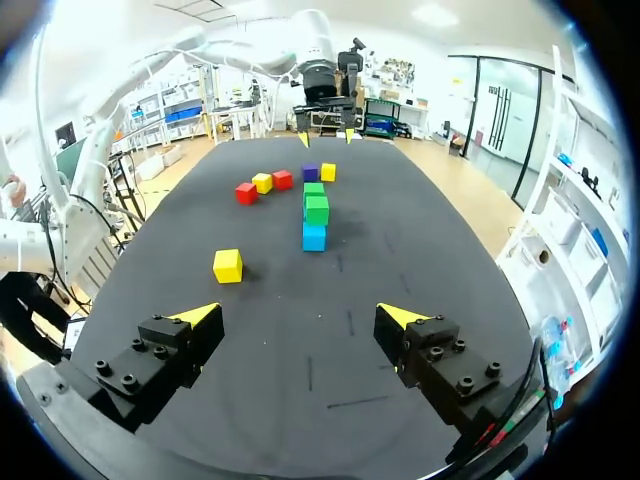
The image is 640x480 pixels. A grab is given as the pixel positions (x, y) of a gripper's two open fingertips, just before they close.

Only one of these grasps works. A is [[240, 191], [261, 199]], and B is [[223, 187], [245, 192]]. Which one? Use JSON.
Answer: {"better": "A", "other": "finger_hits_object"}

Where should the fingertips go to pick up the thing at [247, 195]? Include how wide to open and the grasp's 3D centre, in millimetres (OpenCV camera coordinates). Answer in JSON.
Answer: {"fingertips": [[232, 199], [262, 195]], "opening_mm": 60, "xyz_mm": [-113, -69, 395]}

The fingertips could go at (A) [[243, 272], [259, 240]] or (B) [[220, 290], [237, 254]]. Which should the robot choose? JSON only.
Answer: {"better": "B", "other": "finger_hits_object"}

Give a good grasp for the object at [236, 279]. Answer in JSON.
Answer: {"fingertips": [[212, 271], [250, 270]]}

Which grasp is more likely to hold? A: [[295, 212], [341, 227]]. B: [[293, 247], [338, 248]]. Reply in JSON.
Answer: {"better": "A", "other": "misses"}

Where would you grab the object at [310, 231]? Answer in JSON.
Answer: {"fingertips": [[295, 224], [335, 224]]}

